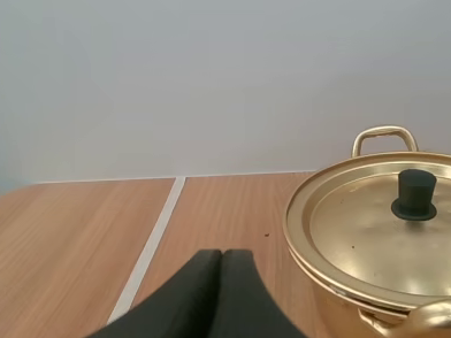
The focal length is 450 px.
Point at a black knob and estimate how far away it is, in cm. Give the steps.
Location: (413, 205)
Edges: (413, 169), (413, 220)
Size in the image = 220 - 169 = 51 px
Actual size ≈ 3.1 cm
Distance from the camera = focal length * actual size / size in the image = 450 * 3.1 / 51 = 27.4 cm
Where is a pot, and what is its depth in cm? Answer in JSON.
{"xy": [430, 253], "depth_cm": 24.7}
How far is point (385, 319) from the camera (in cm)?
22.6
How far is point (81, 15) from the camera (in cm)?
43.9
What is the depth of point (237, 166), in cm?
50.9
